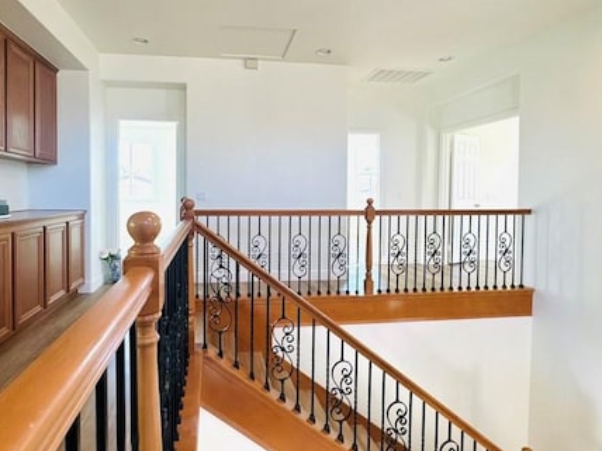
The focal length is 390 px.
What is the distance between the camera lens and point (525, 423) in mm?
4462

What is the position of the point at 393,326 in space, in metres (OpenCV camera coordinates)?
(0.88, 0.99, 4.05)

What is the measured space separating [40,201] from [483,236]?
6.00 m

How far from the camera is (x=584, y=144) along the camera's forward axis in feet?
12.0

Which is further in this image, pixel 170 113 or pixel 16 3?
pixel 170 113

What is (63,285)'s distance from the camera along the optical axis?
349 centimetres

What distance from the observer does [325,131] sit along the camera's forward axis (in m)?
4.74

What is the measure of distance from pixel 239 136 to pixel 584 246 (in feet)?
11.5

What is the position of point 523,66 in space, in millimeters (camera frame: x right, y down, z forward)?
(2290, -1680, 4242)

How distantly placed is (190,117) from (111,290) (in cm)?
393

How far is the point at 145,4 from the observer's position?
9.78ft

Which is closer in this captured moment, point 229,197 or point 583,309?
point 583,309

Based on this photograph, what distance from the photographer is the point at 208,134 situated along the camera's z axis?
14.4 ft

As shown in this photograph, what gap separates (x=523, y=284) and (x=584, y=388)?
3.32 feet

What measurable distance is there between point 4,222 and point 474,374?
456cm

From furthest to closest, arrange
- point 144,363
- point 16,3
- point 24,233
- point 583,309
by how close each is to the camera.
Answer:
point 583,309, point 24,233, point 16,3, point 144,363

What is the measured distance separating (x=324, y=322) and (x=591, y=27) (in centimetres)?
344

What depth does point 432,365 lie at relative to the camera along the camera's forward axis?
13.7ft

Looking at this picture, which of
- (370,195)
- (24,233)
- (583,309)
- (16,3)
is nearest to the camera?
(16,3)

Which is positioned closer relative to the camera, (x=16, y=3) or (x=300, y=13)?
(x=16, y=3)

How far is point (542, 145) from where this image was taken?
4087mm

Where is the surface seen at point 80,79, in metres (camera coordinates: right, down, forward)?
(-2.35, -1.56, 3.76)

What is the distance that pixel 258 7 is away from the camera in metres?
3.13
